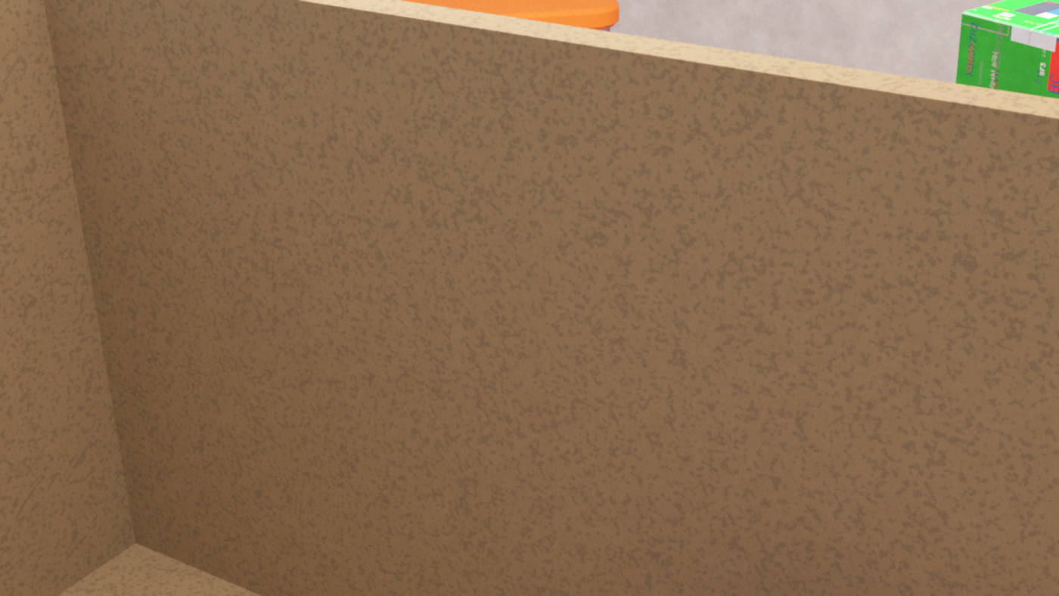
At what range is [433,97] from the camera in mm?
413

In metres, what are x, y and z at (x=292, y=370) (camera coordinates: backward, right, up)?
(-0.488, -0.074, -0.023)

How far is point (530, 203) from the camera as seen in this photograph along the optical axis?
408 millimetres

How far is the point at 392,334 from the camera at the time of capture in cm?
45.6

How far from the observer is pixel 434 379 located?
454 mm

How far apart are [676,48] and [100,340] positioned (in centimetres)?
25.7

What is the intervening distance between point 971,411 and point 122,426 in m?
0.312

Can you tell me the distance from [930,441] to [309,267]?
0.193 metres

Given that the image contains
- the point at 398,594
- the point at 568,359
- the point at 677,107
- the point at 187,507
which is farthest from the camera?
the point at 187,507

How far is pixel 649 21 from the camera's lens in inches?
130.97

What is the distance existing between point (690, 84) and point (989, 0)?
2.638 metres

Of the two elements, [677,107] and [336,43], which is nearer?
[677,107]

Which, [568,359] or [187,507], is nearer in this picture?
[568,359]

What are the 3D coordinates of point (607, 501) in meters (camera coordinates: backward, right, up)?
(-0.434, 0.022, -0.057)

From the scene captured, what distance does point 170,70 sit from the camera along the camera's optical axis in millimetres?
466

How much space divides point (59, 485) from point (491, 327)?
192mm

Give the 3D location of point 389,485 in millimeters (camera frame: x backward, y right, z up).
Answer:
(-483, -43, -58)

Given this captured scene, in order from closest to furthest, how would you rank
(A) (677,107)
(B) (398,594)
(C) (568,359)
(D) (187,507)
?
(A) (677,107)
(C) (568,359)
(B) (398,594)
(D) (187,507)

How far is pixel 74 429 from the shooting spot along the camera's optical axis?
1.760 ft

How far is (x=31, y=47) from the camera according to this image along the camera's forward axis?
19.13 inches

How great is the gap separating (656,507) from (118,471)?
0.743ft

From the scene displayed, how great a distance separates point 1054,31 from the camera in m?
0.671

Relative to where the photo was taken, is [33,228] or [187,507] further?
[187,507]
